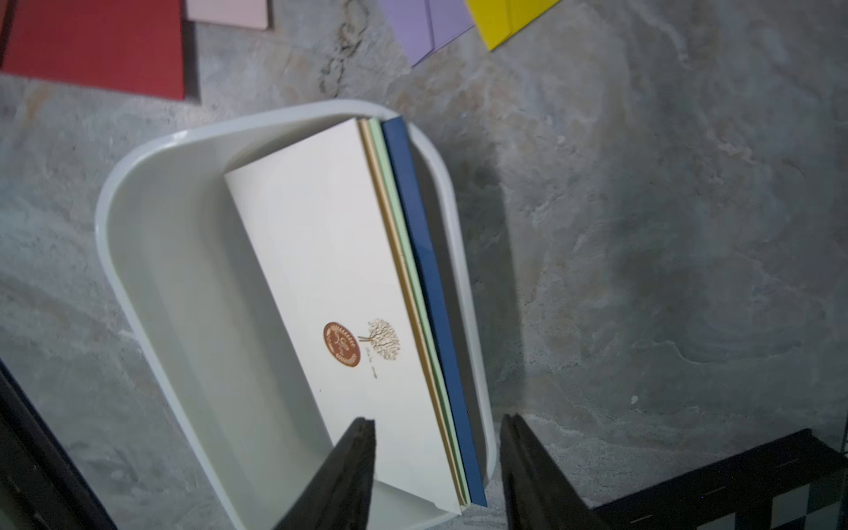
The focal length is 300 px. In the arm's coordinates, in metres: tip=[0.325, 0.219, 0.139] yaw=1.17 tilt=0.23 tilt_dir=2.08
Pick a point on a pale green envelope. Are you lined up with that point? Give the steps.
Pale green envelope: at (375, 127)
Spot straight below the gripper: (416, 330)
Offset right in the image ≈ -0.017 m
Offset up in the image ≈ 0.092 m
Image right, in the arm's axes = (cos(yaw), sin(yaw)) = (cos(1.17), sin(1.17)) = (0.390, 0.921)
Image up, in the arm's axes = (-sin(yaw), cos(yaw)) = (-0.921, 0.390)
Move = offset right * image right + offset up * image up = -0.017 * (0.390, 0.921) + 0.092 * (-0.921, 0.390) = (-0.091, 0.020) m
Target = tip + move = (0.325, 0.219) + (-0.091, 0.020) = (0.234, 0.239) m
Distance to move = sqrt((-0.091)^2 + 0.020^2) = 0.093 m
Lined up (within 0.02 m)? 0.093 >= 0.02, so no
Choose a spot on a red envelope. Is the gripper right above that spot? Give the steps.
Red envelope: at (110, 45)
Spot straight below the gripper: (416, 330)
Offset right in the image ≈ -0.162 m
Offset up in the image ≈ 0.136 m
Image right, in the arm's axes = (cos(yaw), sin(yaw)) = (cos(1.17), sin(1.17)) = (0.390, 0.921)
Image up, in the arm's axes = (-sin(yaw), cos(yaw)) = (-0.921, 0.390)
Move = offset right * image right + offset up * image up = -0.162 * (0.390, 0.921) + 0.136 * (-0.921, 0.390) = (-0.188, -0.096) m
Target = tip + move = (0.325, 0.219) + (-0.188, -0.096) = (0.137, 0.123) m
Distance to move = sqrt((-0.188)^2 + (-0.096)^2) = 0.211 m
Lined up (within 0.02 m)? 0.211 >= 0.02, so no
